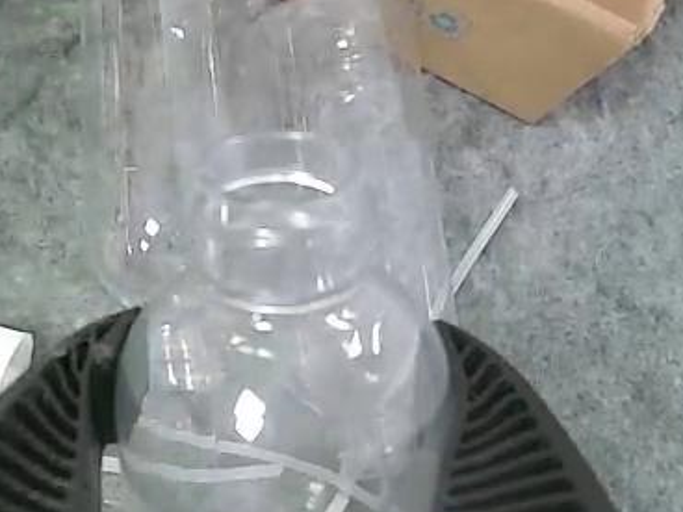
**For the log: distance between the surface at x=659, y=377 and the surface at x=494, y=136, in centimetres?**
7.7

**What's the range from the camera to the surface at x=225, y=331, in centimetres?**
12.7

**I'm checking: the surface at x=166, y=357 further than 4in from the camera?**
yep

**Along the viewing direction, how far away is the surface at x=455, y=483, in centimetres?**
10.1

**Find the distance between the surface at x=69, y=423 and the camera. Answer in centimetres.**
10.6

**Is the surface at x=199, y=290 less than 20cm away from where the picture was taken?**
yep

